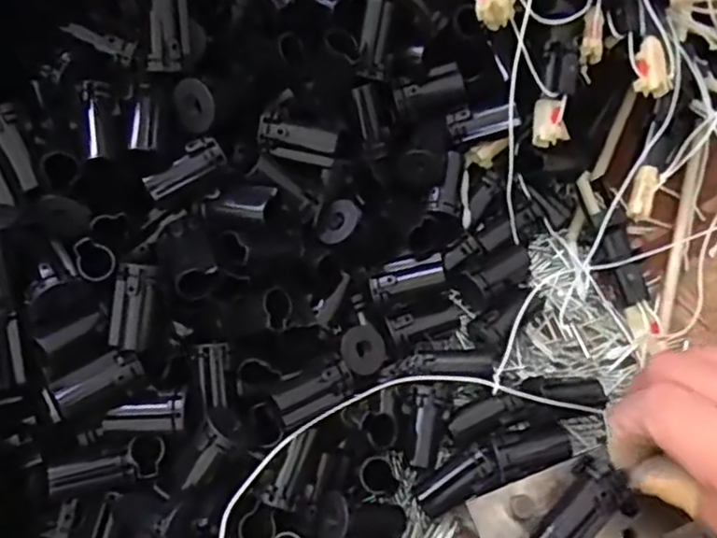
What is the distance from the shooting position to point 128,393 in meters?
0.29

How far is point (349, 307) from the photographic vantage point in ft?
1.05

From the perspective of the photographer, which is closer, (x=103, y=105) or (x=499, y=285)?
(x=103, y=105)

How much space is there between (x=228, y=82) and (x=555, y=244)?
18.1 centimetres

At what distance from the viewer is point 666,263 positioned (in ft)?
1.15

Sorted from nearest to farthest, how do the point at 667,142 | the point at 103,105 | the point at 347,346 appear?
the point at 103,105, the point at 347,346, the point at 667,142

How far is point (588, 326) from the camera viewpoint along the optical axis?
1.113 feet

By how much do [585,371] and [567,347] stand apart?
1.4 centimetres

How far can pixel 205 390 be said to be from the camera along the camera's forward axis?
0.29 metres

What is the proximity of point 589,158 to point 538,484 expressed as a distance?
0.17 meters

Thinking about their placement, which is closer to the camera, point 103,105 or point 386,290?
point 103,105

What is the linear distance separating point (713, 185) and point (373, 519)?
0.24 metres

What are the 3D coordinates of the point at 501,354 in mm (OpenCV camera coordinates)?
(65, 39, 307)

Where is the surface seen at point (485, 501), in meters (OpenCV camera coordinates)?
(0.052, 0.095, 0.276)

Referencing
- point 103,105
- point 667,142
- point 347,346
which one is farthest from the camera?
point 667,142

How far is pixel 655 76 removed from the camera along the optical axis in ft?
1.03

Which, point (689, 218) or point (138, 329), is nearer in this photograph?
point (138, 329)

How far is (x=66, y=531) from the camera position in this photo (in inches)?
11.33

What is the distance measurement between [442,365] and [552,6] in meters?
0.18

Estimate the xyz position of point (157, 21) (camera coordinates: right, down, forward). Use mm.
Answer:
(-82, -101, 276)

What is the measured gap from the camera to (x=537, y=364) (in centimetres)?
32.6

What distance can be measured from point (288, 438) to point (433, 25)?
199mm

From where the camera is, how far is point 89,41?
0.921 feet
